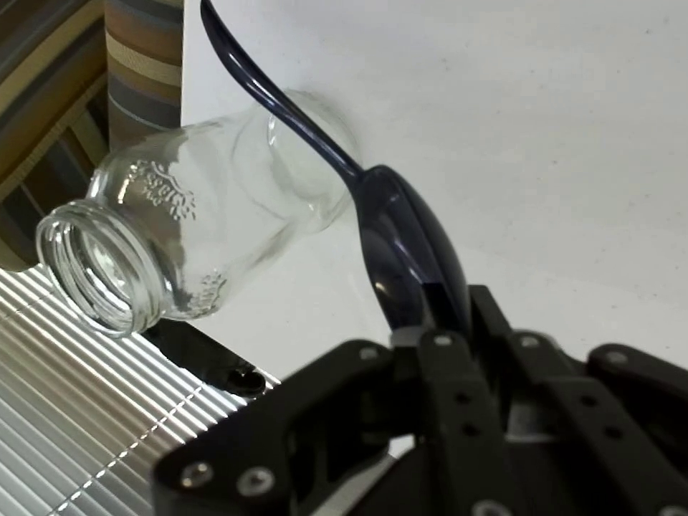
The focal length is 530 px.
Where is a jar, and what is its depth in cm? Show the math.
Location: (207, 196)
Endpoints: (131, 145), (239, 287)
Apparent span = √((239 − 131)² + (287 − 145)²) = 178 px
Real span ≈ 8.0 cm
Distance from the camera = focal length × real span / apparent span = 530 × 8.0 / 178 = 23.8 cm
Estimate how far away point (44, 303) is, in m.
1.01
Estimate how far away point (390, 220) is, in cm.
16.8
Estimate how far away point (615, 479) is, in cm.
7.6
